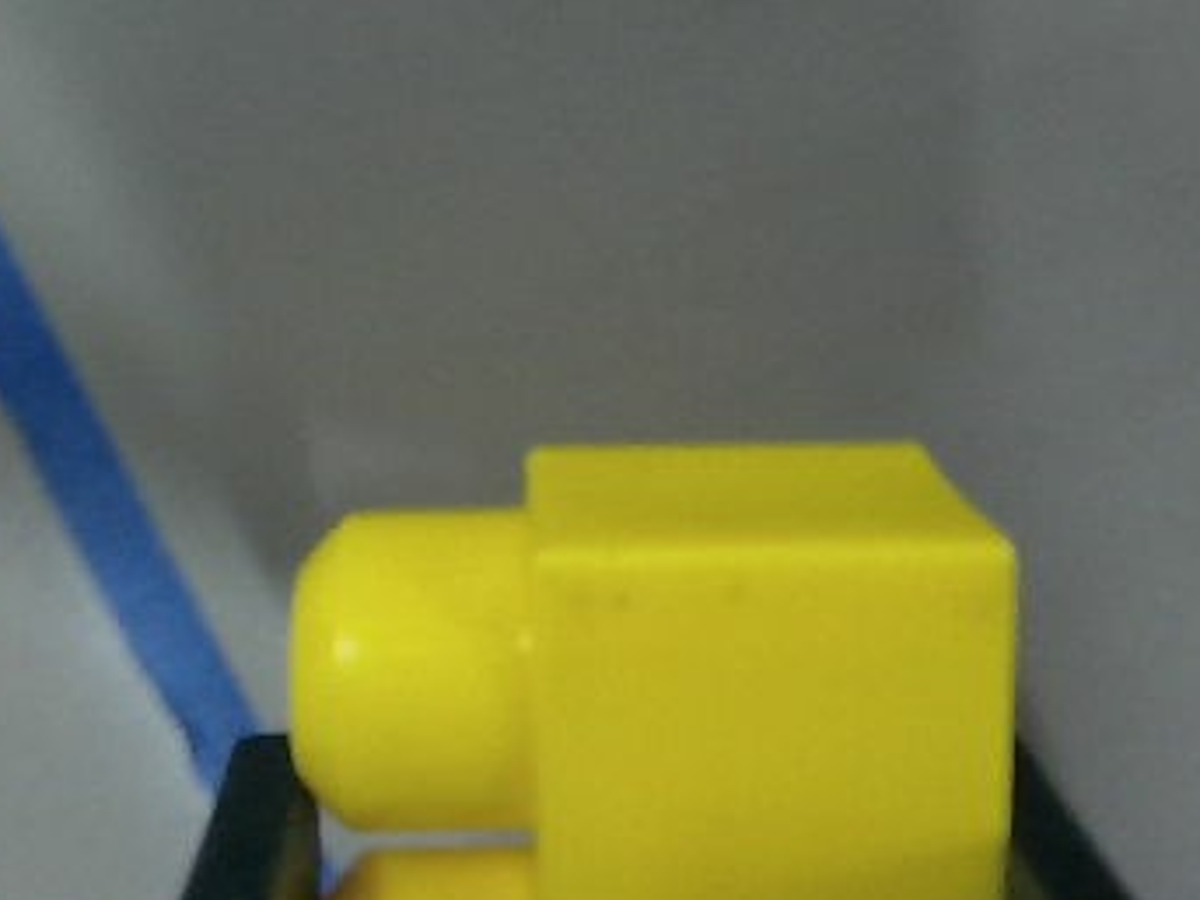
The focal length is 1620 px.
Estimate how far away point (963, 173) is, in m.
0.188
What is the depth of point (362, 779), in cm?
14.1
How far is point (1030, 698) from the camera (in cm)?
20.1
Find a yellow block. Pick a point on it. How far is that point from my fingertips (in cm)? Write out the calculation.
Where the fingertips would meet: pixel (645, 807), depth ≈ 16.0 cm
Yellow block: pixel (715, 667), depth ≈ 13.4 cm
Forward = object depth - fingertip depth = 13.4 - 16.0 = -2.6 cm
Right of the fingertips ≈ 0.4 cm
Down from the fingertips ≈ -2.1 cm
Distance = √(forward² + right² + down²) = √((-2.6)² + 0.4² + (-2.1)²) = 3.4 cm
